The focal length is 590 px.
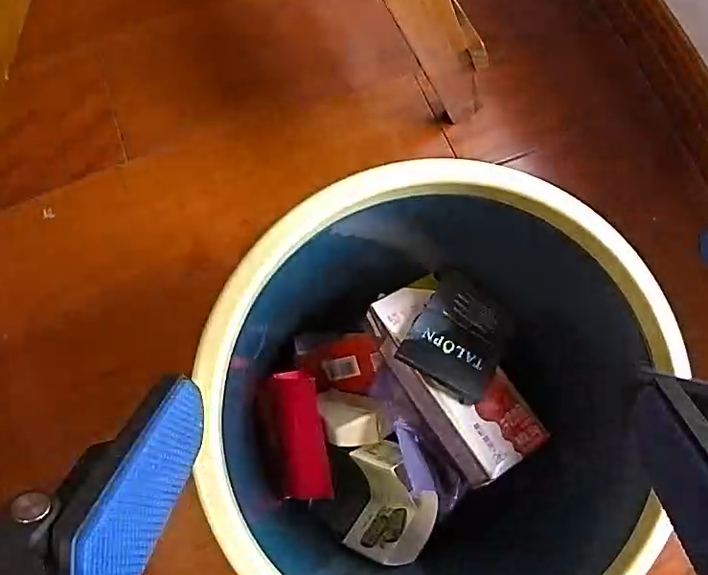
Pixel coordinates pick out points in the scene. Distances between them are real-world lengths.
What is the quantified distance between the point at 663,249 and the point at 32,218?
0.64 meters

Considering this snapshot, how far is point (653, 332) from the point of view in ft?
0.92

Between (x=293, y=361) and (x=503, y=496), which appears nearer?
(x=503, y=496)

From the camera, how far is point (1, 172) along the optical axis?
462 millimetres

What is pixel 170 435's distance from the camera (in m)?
0.10

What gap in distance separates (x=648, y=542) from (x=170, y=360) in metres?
0.38

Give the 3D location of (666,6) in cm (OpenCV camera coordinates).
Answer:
(37.3, -33.6, 57.9)

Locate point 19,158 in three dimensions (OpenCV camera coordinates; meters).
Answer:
(-0.310, -0.109, 0.468)

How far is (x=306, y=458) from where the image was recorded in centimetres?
38.5

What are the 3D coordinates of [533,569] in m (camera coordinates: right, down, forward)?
(0.096, 0.162, 0.295)

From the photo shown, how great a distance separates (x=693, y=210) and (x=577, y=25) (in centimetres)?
26.9

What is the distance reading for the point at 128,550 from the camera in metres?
0.08

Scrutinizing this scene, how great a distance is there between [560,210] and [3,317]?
17.32 inches

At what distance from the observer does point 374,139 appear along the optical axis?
1.786 feet

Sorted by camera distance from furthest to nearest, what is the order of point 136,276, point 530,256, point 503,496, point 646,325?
point 136,276 > point 503,496 > point 530,256 > point 646,325

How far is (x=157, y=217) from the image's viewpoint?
0.49 metres

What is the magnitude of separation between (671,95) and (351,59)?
0.40 meters

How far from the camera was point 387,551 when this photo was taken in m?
0.36

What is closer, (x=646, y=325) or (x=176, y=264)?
(x=646, y=325)

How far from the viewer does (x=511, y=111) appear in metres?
0.59

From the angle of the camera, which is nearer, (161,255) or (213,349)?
(213,349)

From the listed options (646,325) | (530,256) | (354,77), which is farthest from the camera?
(354,77)

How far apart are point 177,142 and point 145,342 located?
179mm
